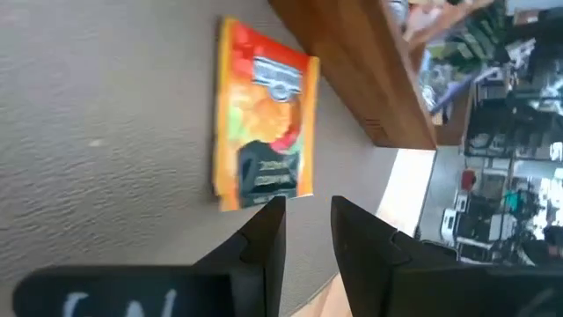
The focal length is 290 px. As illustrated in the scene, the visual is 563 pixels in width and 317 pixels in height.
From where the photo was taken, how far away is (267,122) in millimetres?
125

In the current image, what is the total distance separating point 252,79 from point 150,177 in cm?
5.5

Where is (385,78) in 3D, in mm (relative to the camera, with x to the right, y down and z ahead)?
(52, -42, 146)

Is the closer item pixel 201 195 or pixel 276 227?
pixel 276 227

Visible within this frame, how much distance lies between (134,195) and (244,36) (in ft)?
0.233

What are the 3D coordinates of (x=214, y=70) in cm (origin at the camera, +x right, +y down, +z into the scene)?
(-2.7, -3.5, 10.9)

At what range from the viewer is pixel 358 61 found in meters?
0.140

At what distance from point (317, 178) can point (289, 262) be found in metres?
0.052

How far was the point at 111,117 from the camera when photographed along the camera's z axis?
3.25 inches

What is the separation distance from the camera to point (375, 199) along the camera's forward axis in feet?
0.837

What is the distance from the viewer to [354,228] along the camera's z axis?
0.080 meters

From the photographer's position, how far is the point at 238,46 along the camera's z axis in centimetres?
10.9

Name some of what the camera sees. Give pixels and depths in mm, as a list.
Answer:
- orange-yellow tea sachet (263, 119): 123 mm

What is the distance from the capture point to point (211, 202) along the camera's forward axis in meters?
0.114

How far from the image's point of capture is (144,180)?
0.302 ft

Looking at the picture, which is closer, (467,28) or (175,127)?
(175,127)

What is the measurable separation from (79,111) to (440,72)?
18.6 centimetres

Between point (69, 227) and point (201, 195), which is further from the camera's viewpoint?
point (201, 195)
